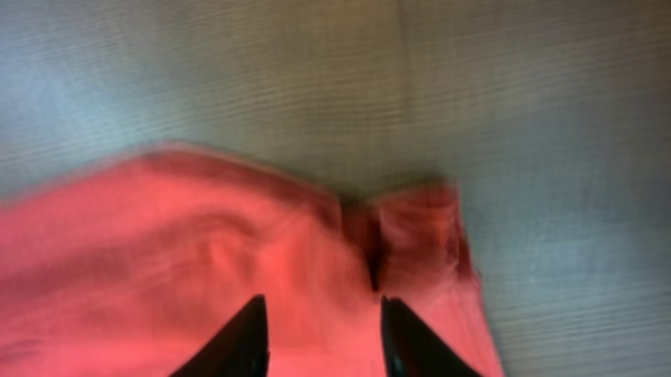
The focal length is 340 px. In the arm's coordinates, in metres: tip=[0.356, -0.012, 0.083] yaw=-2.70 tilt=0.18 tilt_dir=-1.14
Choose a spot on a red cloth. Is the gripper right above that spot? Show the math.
Red cloth: at (143, 249)
Going straight down, the gripper lands at: (332, 209)
Offset right in the picture ≈ -0.110 m
Offset up in the picture ≈ -0.027 m
Picture right, in the arm's axes = (cos(yaw), sin(yaw)) = (cos(-2.70), sin(-2.70)) = (-0.904, -0.427)
Picture up, in the arm's axes = (-sin(yaw), cos(yaw)) = (0.427, -0.904)
Move = offset right · picture right + offset up · picture up = -0.110 · (-0.904, -0.427) + (-0.027) · (0.427, -0.904) = (0.088, 0.071) m
Target = tip + move = (0.356, -0.012) + (0.088, 0.071) = (0.444, 0.059) m
Distance to move = √(0.088² + 0.071²) = 0.113 m
Lined up (within 0.02 m)? 0.113 ≥ 0.02, so no
